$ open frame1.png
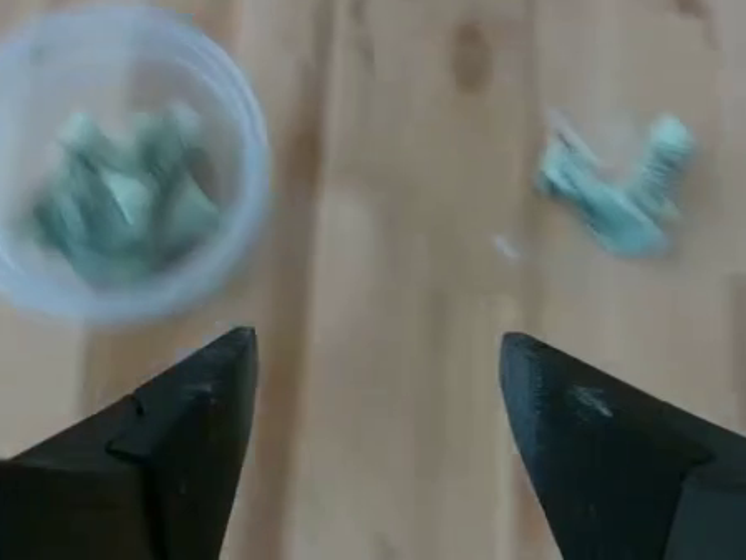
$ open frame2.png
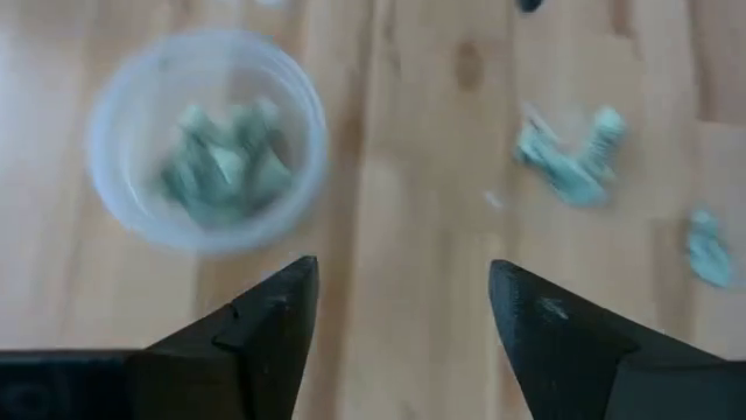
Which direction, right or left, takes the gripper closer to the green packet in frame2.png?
left
